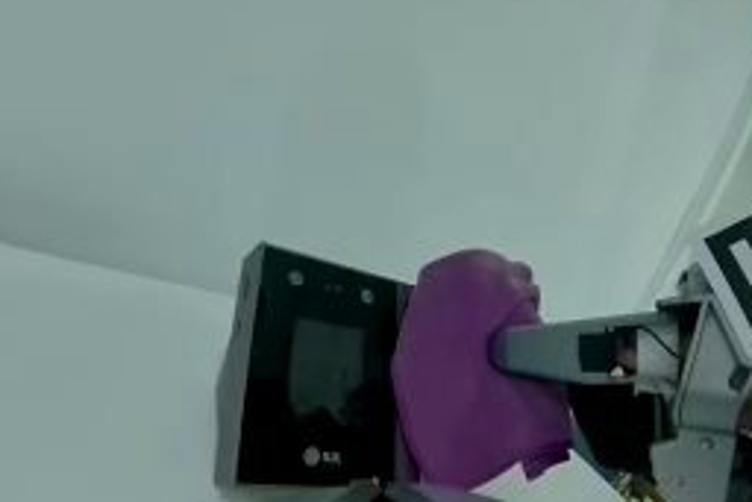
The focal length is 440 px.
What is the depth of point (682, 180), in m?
1.161
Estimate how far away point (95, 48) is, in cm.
34.9
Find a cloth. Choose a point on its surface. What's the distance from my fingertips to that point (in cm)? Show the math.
Where the fingertips would meet: at (404, 484), depth ≈ 11.0 cm
Cloth: at (471, 418), depth ≈ 25.3 cm
Forward = object depth − fingertip depth = 25.3 − 11.0 = 14.3 cm
Right of the fingertips ≈ 5.0 cm
Down from the fingertips ≈ 2.8 cm
Total distance = √(forward² + right² + down²) = √(14.3² + 5.0² + 2.8²) = 15.4 cm
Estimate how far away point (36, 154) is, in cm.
36.2
